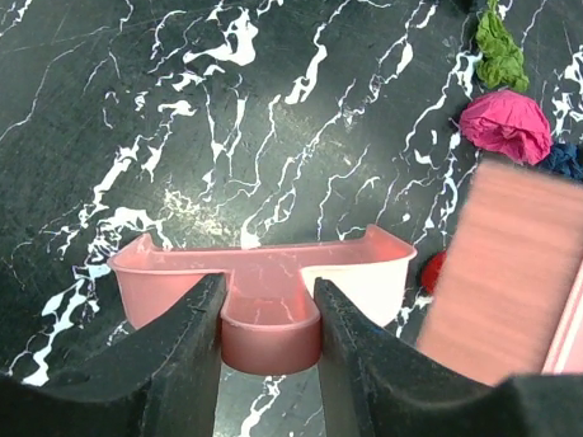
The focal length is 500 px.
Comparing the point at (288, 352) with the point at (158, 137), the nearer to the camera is the point at (288, 352).
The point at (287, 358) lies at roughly 4.8 in from the camera.
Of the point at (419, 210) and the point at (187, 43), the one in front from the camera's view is the point at (187, 43).
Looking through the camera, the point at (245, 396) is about 12.8 in away.
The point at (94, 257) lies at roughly 11.7 in from the camera.
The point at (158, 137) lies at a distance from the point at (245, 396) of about 7.0 in.
